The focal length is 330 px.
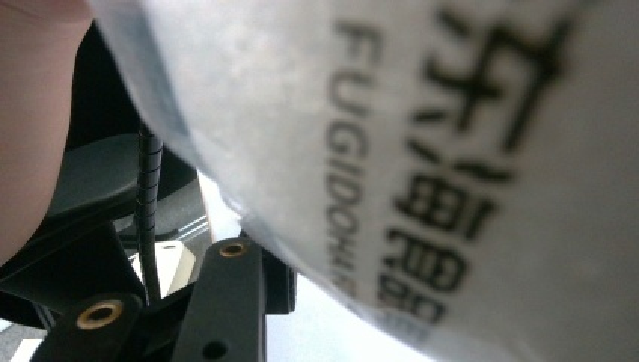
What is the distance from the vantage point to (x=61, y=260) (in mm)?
252

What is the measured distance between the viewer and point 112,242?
0.27m

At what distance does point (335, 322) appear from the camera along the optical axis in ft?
0.66

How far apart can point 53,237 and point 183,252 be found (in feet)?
3.06

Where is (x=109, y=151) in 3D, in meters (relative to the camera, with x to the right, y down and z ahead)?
(-0.170, -0.024, 0.265)

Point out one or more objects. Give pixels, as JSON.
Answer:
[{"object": "printed pouch", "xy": [454, 151]}]

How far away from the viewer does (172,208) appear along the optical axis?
1311 mm

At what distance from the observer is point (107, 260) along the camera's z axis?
0.904ft

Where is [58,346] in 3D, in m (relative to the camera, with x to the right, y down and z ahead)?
(-0.046, 0.029, 0.057)

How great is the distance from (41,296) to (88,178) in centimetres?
11.1

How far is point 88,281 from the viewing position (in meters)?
0.28

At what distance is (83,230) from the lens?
0.23 meters

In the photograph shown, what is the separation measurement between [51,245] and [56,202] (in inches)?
1.19

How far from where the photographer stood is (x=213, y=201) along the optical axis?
31.4 cm
